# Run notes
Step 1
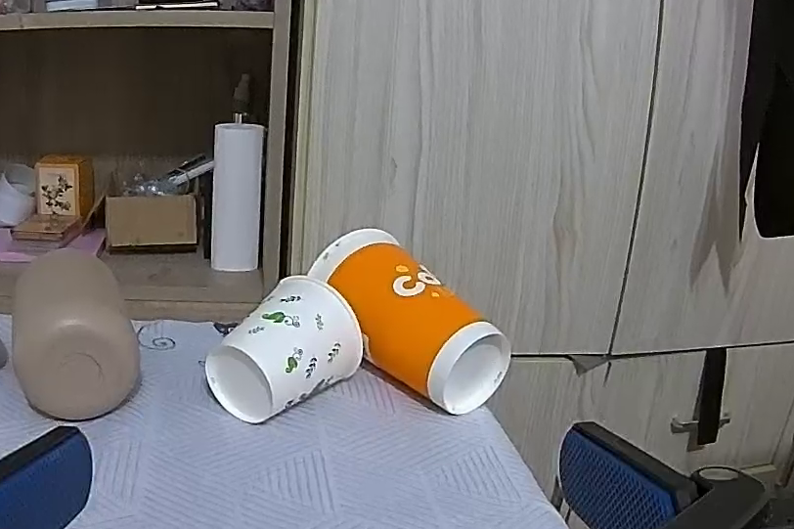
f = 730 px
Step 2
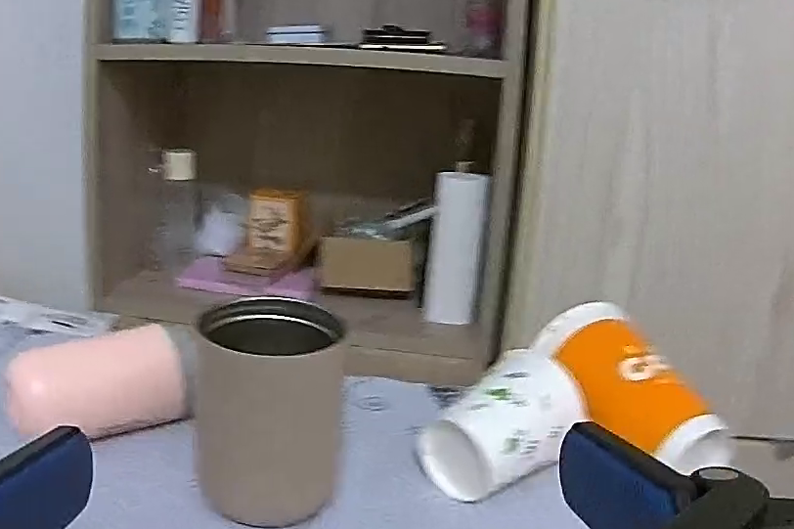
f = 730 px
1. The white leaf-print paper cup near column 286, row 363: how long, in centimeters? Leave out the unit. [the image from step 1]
9.8
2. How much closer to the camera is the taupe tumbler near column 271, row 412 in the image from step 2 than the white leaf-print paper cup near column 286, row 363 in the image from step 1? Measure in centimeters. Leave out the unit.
7.9
